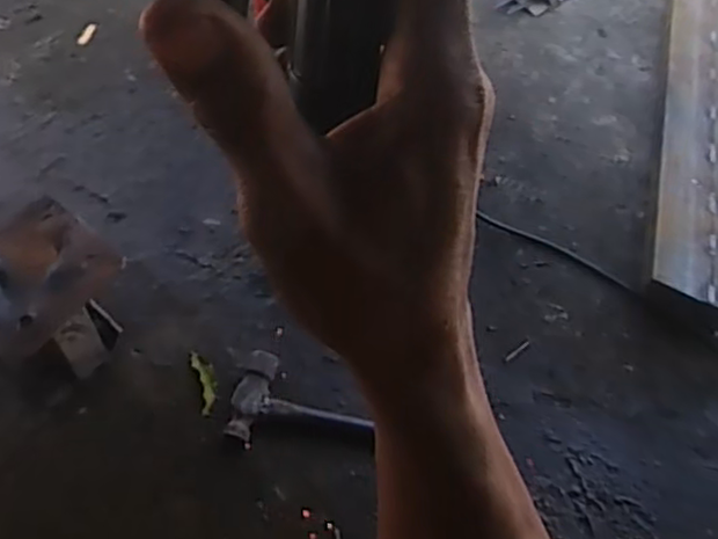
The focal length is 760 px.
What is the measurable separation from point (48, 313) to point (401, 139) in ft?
2.04

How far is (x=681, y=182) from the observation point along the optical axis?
1.03 meters

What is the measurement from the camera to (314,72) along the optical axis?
0.23 meters

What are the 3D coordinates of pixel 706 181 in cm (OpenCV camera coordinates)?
(48.1, -12.6, 105.3)

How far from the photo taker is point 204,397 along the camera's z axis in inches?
36.08

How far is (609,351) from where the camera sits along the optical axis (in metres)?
0.95

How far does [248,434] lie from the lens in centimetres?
89.3

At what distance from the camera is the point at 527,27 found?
4.267ft

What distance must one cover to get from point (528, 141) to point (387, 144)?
995 mm

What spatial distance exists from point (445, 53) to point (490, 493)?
157mm

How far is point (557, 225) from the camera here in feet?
3.49

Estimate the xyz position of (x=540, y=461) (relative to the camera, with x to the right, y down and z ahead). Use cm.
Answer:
(19.9, 20.5, 87.9)

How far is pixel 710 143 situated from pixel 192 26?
1102mm

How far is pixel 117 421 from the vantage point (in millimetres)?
906

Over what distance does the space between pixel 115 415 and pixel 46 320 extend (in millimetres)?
206

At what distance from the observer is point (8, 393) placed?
927 mm

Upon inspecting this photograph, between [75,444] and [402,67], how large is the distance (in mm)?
808

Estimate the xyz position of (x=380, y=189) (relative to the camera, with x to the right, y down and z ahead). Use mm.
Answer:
(6, -23, 207)
